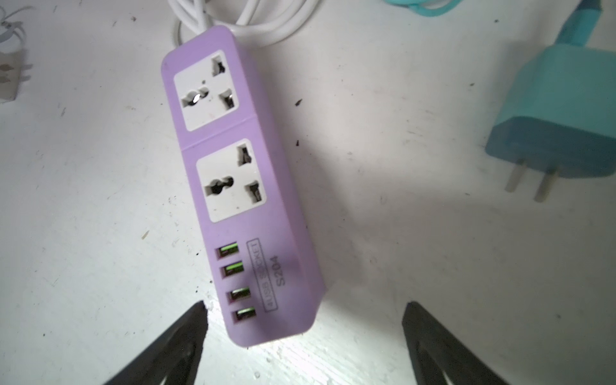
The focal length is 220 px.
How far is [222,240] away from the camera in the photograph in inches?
4.41

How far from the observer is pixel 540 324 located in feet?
0.351

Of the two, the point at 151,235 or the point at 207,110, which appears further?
the point at 151,235

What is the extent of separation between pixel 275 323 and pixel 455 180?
0.121m

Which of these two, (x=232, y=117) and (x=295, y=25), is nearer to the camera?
(x=232, y=117)

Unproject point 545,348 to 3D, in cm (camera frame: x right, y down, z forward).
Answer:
(11.7, 7.2, 10.5)

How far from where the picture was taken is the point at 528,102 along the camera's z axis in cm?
9.7

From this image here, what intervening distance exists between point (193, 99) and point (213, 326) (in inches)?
5.40

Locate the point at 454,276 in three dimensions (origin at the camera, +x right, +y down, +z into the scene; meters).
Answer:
(0.081, 0.044, 0.118)

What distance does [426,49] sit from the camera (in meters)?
0.137

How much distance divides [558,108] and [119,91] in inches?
11.84

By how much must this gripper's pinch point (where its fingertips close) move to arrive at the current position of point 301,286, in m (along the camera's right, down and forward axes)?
(-0.003, -0.008, 0.007)

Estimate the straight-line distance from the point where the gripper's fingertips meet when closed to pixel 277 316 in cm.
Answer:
1.7

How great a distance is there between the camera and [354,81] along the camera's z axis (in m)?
0.145

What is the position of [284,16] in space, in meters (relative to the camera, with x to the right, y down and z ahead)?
(-0.016, -0.122, 0.162)

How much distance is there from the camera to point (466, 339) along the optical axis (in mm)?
113

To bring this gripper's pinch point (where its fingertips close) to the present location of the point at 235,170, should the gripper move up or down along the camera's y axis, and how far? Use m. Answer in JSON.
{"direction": "up", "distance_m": 0.060}

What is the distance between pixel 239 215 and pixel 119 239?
13.4cm

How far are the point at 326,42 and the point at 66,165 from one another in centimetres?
25.3

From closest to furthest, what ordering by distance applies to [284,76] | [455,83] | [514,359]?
[514,359] < [455,83] < [284,76]

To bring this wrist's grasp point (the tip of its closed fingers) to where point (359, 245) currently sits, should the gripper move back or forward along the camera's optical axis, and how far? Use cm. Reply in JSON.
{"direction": "forward", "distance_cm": 3.6}

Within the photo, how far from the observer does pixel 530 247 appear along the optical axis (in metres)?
0.112

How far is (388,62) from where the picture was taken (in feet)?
0.465

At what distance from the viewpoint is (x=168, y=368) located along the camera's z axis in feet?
0.227

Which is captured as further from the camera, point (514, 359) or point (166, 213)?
point (166, 213)

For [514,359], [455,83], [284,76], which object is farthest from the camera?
[284,76]

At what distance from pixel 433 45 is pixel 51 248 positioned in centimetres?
33.8
